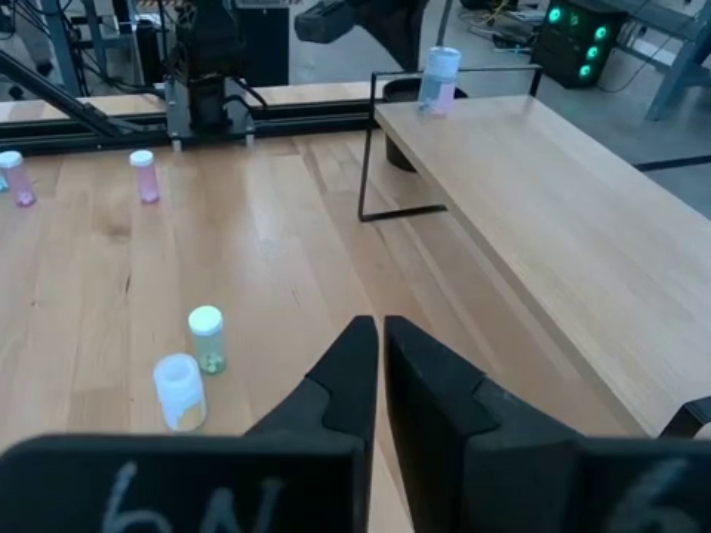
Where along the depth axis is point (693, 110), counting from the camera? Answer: 3380 millimetres
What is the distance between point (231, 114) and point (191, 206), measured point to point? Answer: 212 millimetres
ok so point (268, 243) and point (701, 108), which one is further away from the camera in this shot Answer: Point (701, 108)
